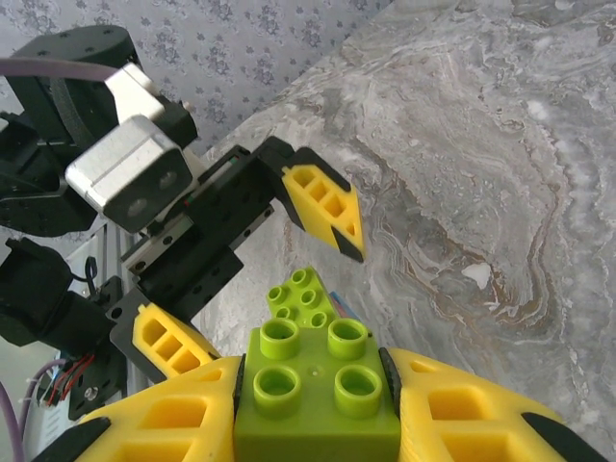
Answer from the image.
(1) How far off is the green toy block at (315, 398) from the hand's fingertips (cm)? Format: JSON
Solution: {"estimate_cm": 1.9}
